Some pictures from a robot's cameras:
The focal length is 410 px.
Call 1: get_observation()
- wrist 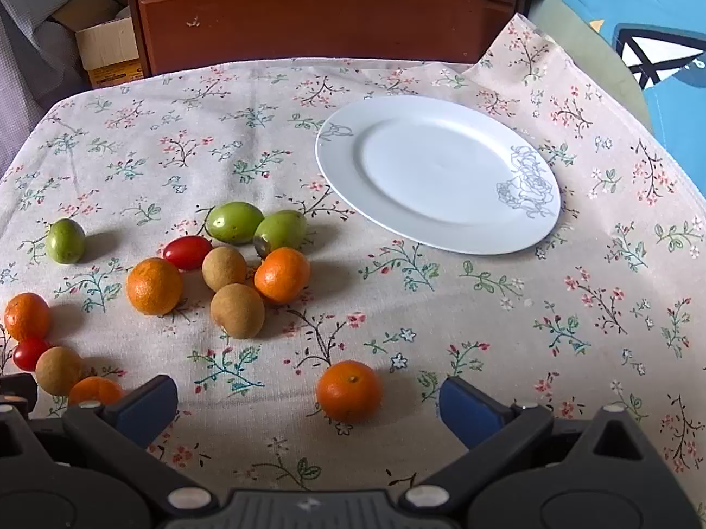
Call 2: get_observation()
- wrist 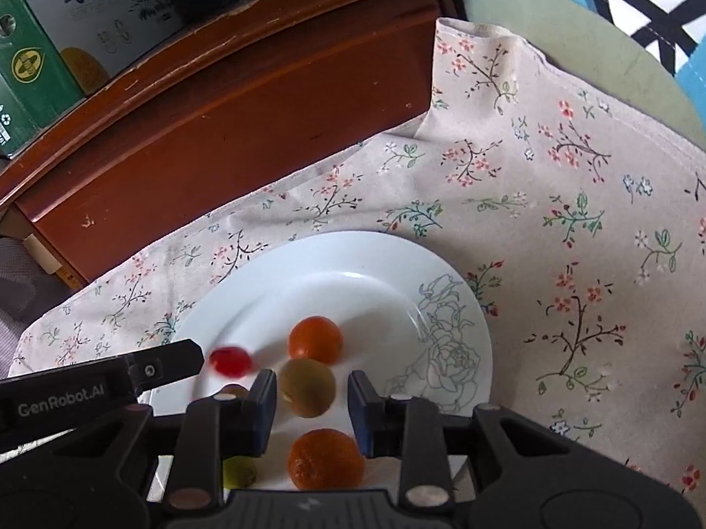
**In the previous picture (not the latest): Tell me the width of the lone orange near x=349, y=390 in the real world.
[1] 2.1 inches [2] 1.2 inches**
2

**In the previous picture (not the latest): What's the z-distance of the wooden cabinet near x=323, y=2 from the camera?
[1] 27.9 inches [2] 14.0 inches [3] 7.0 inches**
2

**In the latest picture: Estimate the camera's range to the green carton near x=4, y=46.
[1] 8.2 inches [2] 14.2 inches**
1

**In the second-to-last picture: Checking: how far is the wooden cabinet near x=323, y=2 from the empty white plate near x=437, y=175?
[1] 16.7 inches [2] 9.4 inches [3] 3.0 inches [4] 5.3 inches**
2

